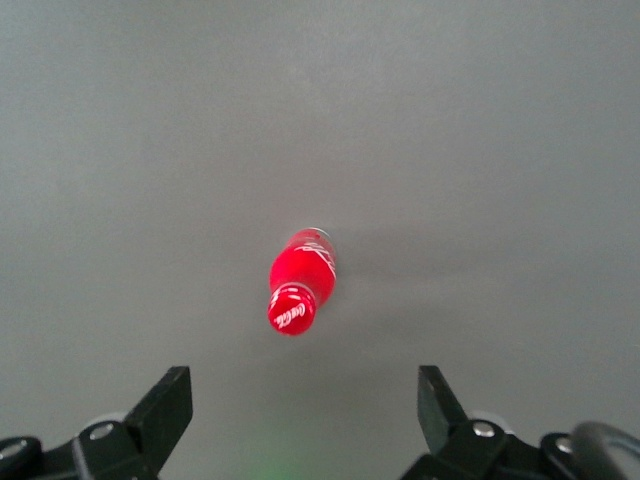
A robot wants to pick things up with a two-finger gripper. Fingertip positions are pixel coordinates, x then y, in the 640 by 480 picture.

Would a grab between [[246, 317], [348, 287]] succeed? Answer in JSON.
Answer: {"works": true}

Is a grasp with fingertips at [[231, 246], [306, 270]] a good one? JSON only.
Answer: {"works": false, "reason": "finger_hits_object"}

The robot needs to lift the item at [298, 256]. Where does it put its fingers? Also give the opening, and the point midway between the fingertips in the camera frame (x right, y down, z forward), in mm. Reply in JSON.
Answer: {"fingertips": [[259, 279], [334, 297]], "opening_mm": 50, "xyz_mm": [-18, 31, 252]}

